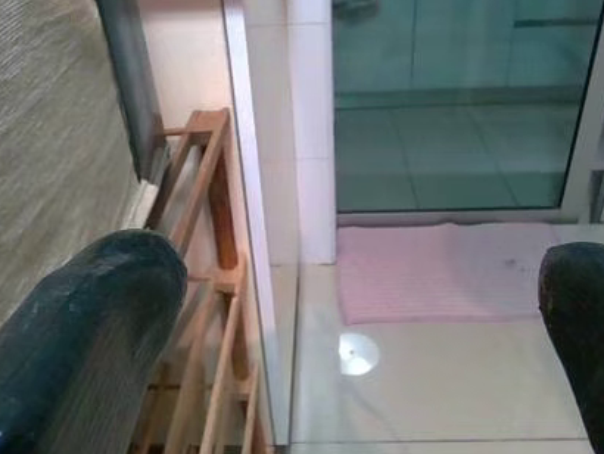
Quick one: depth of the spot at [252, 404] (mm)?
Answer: The camera is 748 mm from the spot at [252, 404].
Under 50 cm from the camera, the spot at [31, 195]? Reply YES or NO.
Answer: YES.
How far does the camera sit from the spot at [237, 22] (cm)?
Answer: 53.4 cm, roughly.
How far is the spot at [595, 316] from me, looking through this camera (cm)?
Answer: Somewhere near 8.4 cm.
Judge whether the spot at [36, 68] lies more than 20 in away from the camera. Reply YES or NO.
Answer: NO.
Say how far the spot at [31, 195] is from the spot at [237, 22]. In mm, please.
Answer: Roughly 344 mm.
